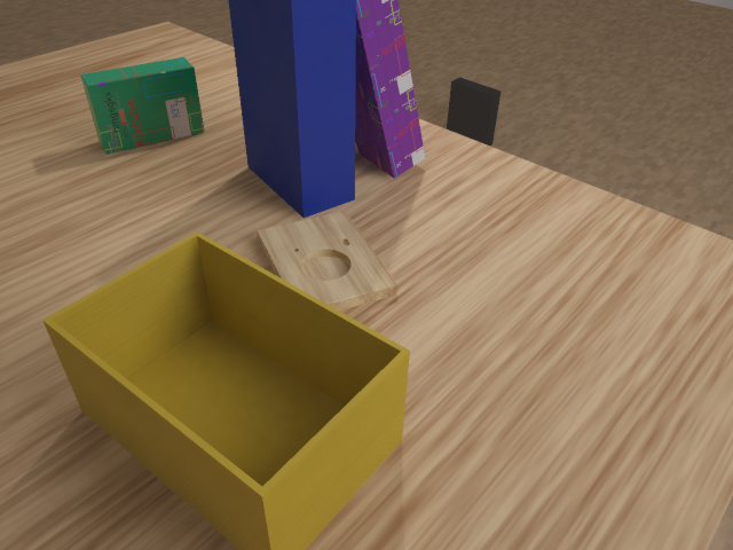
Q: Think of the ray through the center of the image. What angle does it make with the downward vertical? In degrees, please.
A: 51
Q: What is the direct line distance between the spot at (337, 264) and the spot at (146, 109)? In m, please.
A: 0.29
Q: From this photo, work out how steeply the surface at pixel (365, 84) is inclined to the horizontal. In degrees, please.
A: 75
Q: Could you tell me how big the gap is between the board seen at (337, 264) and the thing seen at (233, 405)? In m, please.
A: 0.04
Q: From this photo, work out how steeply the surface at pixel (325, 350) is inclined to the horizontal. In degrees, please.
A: 90
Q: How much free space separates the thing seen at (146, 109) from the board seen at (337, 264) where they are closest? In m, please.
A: 0.21
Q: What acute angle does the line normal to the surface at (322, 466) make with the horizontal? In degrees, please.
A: 0
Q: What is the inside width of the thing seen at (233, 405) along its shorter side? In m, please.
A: 0.10
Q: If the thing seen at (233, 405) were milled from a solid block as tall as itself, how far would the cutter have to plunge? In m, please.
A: 0.07
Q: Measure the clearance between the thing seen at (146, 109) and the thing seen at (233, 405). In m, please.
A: 0.29
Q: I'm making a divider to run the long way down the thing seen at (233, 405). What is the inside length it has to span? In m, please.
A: 0.16
